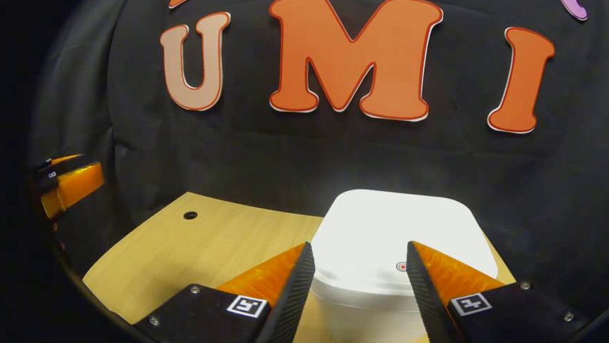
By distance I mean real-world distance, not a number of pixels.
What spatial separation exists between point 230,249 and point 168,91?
1.844 feet

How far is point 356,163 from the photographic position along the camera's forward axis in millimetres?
524

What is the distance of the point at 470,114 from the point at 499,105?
0.078m

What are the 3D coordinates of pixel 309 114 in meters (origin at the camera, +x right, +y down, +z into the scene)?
(0.008, -0.141, 0.479)

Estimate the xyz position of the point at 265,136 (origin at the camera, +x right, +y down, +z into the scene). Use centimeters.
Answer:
(-10.1, -9.6, 55.5)

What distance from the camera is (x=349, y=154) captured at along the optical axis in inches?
20.24

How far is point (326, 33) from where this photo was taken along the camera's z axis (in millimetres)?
357

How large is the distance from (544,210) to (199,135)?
1085 mm

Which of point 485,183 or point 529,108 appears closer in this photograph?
point 529,108

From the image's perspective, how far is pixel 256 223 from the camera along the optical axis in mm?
686

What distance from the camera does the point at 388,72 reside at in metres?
0.368

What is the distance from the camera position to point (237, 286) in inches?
3.80

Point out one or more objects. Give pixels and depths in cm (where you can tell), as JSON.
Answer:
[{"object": "wooden desk", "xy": [215, 249], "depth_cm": 57.5}, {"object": "white garbage bin", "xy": [397, 256]}]

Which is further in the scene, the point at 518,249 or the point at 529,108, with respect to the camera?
the point at 518,249

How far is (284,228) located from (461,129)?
22.35 inches

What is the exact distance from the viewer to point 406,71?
35.5 cm

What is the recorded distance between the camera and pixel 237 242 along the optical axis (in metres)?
0.610

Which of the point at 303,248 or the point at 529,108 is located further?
the point at 529,108
